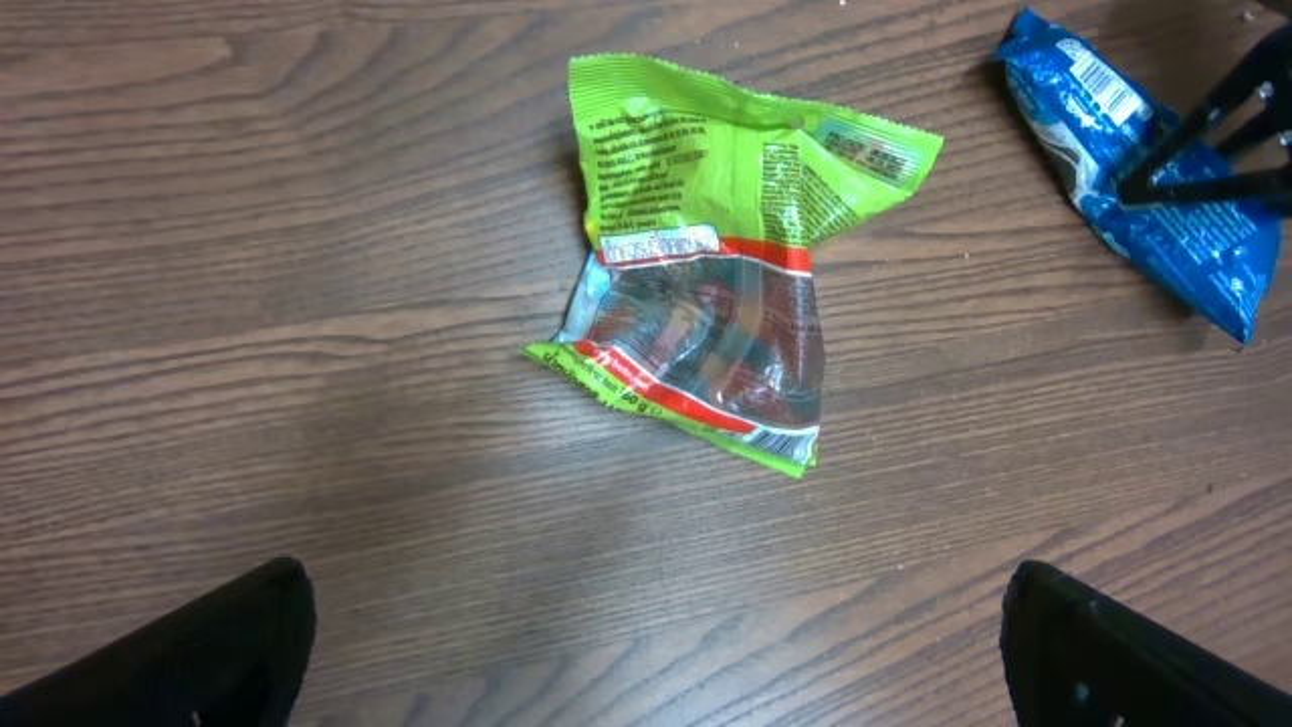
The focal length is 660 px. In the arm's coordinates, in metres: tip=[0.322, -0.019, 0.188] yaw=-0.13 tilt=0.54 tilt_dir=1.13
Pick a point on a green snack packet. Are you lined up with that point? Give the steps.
Green snack packet: pixel (733, 172)
Where the gripper would land: (567, 465)
Offset right in the picture ≈ 0.057 m
Offset up in the picture ≈ 0.115 m
Picture right, in the arm's axes = (cos(yaw), sin(yaw)) = (cos(-0.13), sin(-0.13)) = (0.992, -0.130)
Picture up, in the arm's axes = (-sin(yaw), cos(yaw)) = (0.130, 0.992)
Move = offset right * picture right + offset up * picture up = 0.057 * (0.992, -0.130) + 0.115 * (0.130, 0.992) = (0.071, 0.107) m
New position = tip + move = (0.322, -0.019) + (0.071, 0.107) = (0.393, 0.088) m
Distance to move = sqrt(0.071^2 + 0.107^2) = 0.128 m
Lined up (within 0.02 m)? 0.128 >= 0.02, so no
